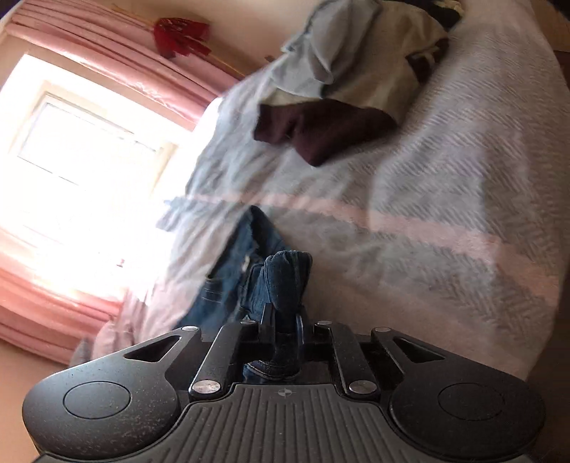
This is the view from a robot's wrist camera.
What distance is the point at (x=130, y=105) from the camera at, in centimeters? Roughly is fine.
Roughly 155 cm.
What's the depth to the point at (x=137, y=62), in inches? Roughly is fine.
Roughly 51 in.
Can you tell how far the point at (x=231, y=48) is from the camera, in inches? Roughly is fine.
Roughly 64 in.
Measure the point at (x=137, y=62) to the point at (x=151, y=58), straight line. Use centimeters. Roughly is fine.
Roughly 10 cm.
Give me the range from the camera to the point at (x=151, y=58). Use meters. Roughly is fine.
Roughly 1.34 m.
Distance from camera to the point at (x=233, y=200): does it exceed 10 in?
Yes.
